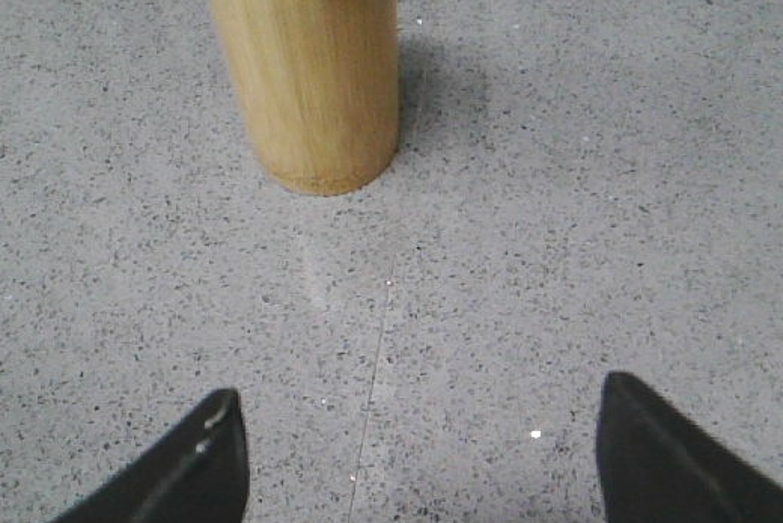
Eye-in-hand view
<question>how do i move the hand so it points straight at the bamboo cup at x=310, y=56, left/right and up/down
Roughly is fine.</question>
<answer>Shift 5 centimeters left and 3 centimeters up.</answer>
<question>Is the gripper going to be short of the bamboo cup at x=310, y=56 even after moving 14 centimeters in the direction it points? True or false?</question>
<answer>True</answer>
